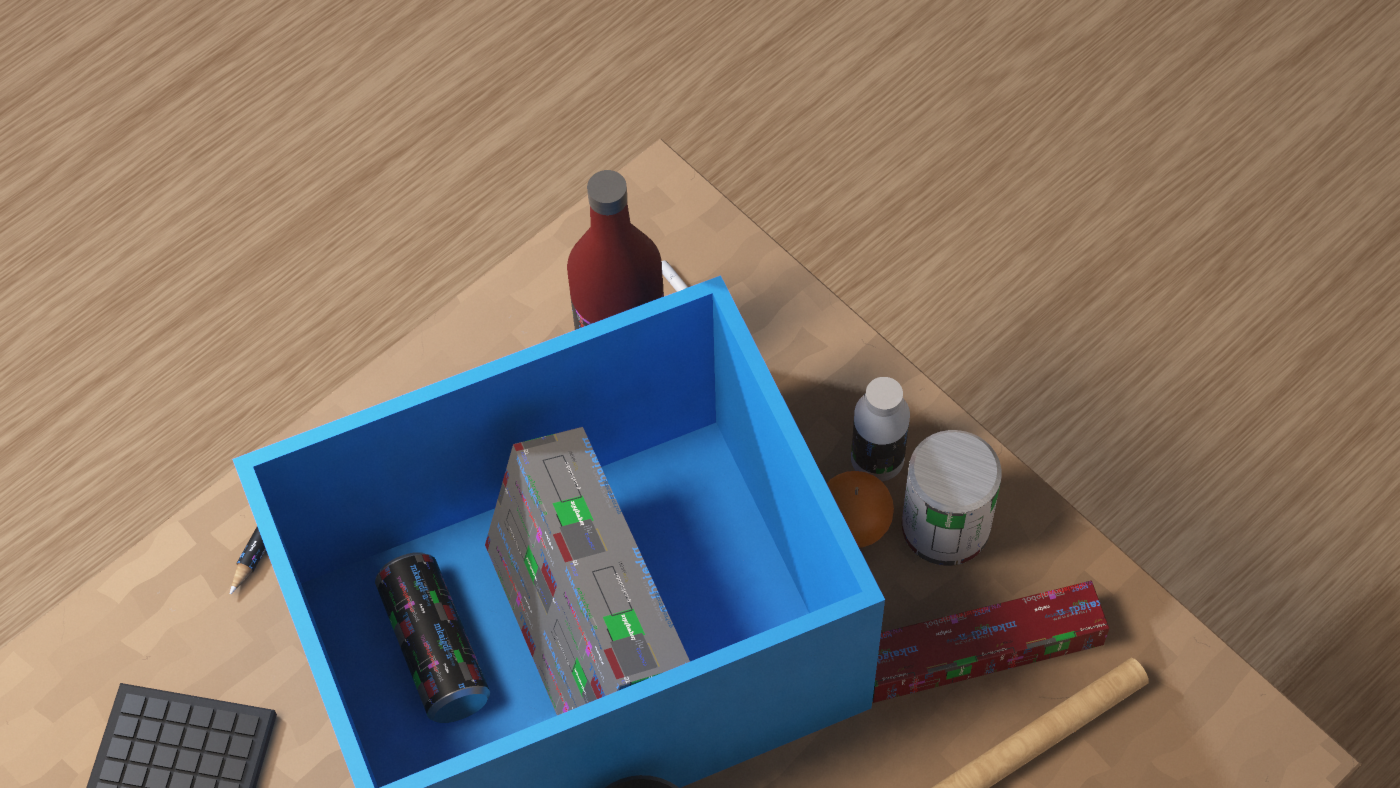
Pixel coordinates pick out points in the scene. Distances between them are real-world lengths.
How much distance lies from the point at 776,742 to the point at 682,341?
0.328 m

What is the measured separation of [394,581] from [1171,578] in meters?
1.351

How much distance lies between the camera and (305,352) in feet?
10.358

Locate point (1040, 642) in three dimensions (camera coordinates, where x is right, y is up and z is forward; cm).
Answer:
(27.2, -19.9, 190.4)

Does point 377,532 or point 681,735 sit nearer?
point 681,735

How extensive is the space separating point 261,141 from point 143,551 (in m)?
1.415

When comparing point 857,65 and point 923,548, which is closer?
point 923,548

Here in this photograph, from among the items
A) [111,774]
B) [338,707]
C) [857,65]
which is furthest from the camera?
[857,65]

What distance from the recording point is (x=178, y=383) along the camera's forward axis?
3.138 m

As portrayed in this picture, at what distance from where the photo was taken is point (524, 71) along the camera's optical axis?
132.59 inches

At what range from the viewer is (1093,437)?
307.6 centimetres

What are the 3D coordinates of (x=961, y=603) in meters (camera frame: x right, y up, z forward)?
(0.215, -0.173, 1.961)

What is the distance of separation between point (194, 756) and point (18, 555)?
4.021 feet

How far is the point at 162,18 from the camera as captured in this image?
342.4cm

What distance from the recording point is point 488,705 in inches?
75.72

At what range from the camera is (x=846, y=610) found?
1.722m

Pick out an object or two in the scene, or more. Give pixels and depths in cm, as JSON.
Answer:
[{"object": "bottle", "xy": [880, 429], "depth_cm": 193.9}, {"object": "can", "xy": [950, 497], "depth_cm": 188.5}]

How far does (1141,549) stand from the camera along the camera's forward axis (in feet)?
9.840
